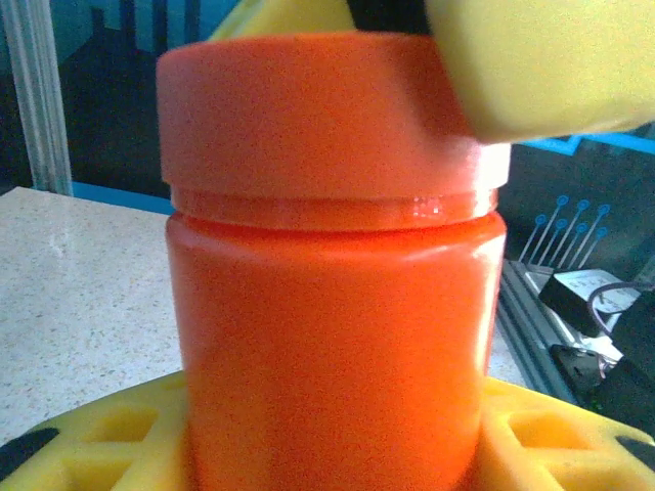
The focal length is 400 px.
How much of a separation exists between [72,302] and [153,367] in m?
0.128

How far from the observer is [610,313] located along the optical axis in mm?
539

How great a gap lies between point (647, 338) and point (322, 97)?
0.444m

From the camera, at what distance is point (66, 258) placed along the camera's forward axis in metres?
0.471

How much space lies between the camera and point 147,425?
2.63 inches

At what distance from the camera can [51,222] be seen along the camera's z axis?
20.75 inches

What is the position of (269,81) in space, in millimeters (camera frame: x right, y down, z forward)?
(-6, -16, 39)

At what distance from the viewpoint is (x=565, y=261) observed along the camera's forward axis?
693 millimetres

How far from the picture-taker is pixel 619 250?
2.228 feet

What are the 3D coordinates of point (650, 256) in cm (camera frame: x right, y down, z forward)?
(56.0, 2.0, 68.3)

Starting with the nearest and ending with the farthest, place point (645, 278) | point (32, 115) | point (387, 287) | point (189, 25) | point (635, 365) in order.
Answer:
1. point (387, 287)
2. point (635, 365)
3. point (189, 25)
4. point (32, 115)
5. point (645, 278)

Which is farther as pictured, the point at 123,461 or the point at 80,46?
the point at 80,46

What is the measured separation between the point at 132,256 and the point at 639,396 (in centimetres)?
57.4

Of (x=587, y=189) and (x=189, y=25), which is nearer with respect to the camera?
(x=189, y=25)

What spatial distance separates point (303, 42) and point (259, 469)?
0.171 feet

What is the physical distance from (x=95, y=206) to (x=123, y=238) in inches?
4.02

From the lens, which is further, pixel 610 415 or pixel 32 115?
pixel 32 115

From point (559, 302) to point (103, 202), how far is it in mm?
719

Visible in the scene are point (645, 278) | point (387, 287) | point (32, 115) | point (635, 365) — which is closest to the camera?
point (387, 287)

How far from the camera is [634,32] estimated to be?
0.122 ft

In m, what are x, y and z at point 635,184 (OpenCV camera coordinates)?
(0.484, -0.095, 0.620)

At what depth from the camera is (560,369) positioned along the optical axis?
0.474 m

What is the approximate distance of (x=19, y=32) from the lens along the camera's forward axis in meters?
0.515
